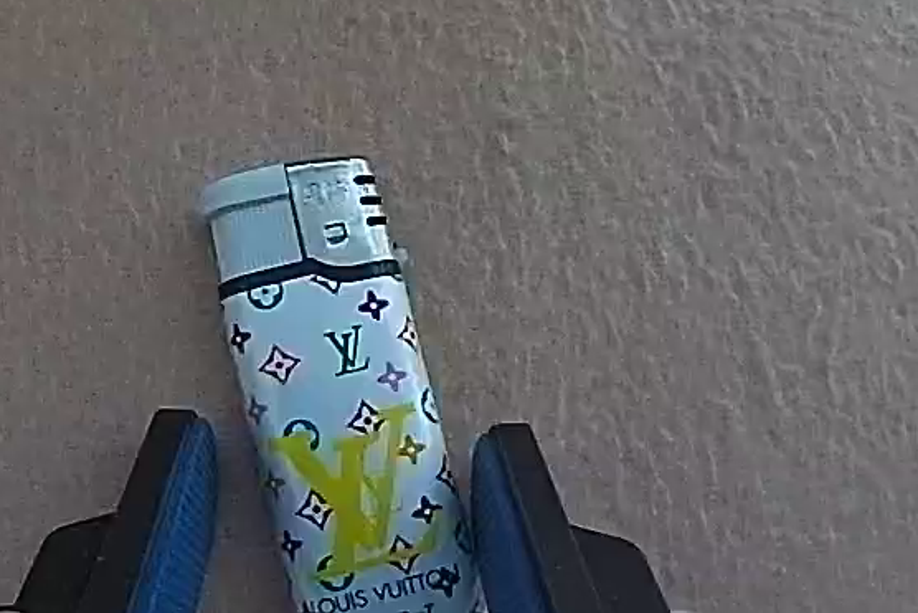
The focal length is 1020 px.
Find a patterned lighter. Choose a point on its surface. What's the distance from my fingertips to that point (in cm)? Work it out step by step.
Where the fingertips would meet: pixel (341, 442), depth ≈ 13.1 cm
Patterned lighter: pixel (354, 506), depth ≈ 11.7 cm
Forward = object depth - fingertip depth = 11.7 - 13.1 = -1.4 cm
Right of the fingertips ≈ 0.2 cm
Down from the fingertips ≈ 0.4 cm
Distance = sqrt(forward^2 + right^2 + down^2) = sqrt((-1.4)^2 + 0.2^2 + 0.4^2) = 1.5 cm
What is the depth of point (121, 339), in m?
0.130
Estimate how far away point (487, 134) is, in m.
0.144
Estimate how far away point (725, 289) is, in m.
0.141
